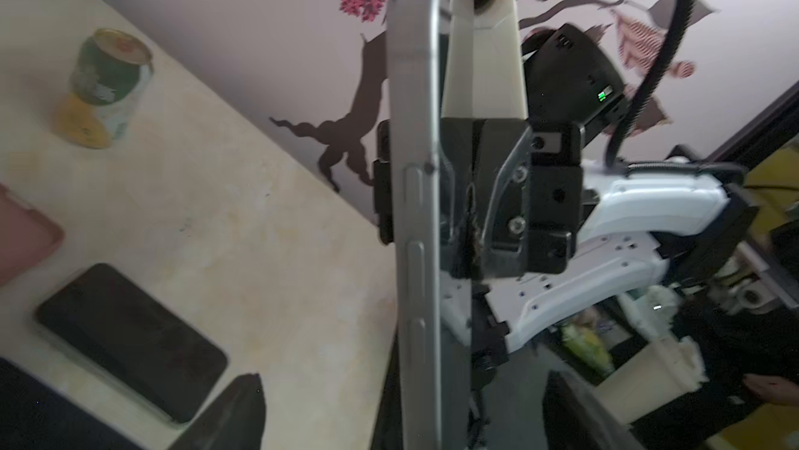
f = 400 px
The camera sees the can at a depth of 411 millimetres.
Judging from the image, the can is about 124 millimetres long.
